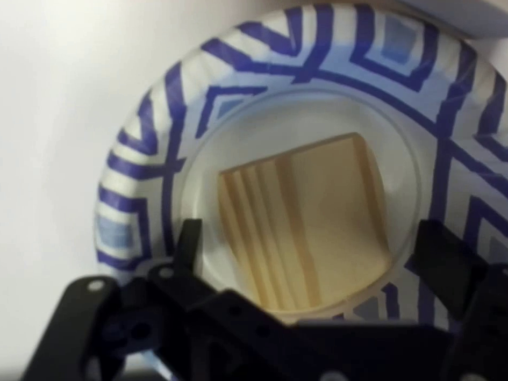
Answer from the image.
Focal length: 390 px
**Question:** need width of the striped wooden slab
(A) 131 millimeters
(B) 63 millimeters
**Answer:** B

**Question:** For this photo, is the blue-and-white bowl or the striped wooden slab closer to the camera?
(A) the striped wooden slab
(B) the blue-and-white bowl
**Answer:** B

